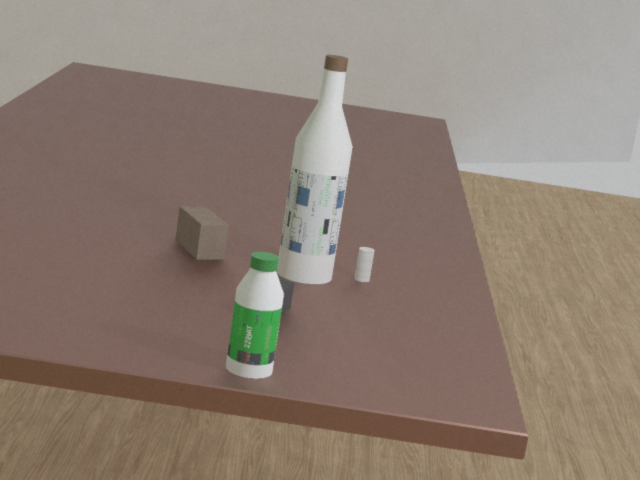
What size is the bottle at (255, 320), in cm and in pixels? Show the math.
Actual size ≈ 13.6 cm
Edge pixels: (247, 377), (265, 252)
Size in the image = √((265 − 247)² + (377 − 252)²) = 126 px
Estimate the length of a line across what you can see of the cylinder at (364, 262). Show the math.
Actual size ≈ 4.9 cm
Edge pixels: (361, 281), (367, 247)
Size in the image = √((367 − 361)² + (281 − 247)²) = 35 px
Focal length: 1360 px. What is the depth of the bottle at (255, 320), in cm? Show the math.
Distance = focal length × actual size ÷ size in the image = 1360 × 13.6 ÷ 126 = 146.8 cm
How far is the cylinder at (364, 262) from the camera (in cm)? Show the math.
Distance = focal length × actual size ÷ size in the image = 1360 × 4.9 ÷ 35 = 190.4 cm
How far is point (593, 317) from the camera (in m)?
4.355
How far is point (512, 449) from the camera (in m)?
1.436
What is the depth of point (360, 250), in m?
1.865
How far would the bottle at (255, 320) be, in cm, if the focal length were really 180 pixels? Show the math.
Distance = focal length × actual size ÷ size in the image = 180 × 13.6 ÷ 126 = 19.4 cm
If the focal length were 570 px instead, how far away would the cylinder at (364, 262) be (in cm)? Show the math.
Distance = focal length × actual size ÷ size in the image = 570 × 4.9 ÷ 35 = 79.8 cm
